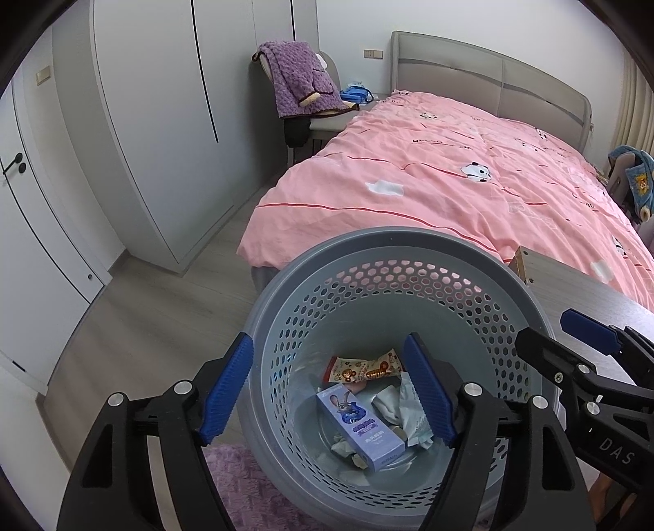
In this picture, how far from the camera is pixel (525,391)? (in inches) 6 in
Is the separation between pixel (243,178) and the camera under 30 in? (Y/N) N
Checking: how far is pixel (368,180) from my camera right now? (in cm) 48 cm
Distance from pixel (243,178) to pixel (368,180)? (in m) 1.12 m
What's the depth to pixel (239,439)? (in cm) 66 cm
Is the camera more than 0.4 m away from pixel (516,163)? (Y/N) Y
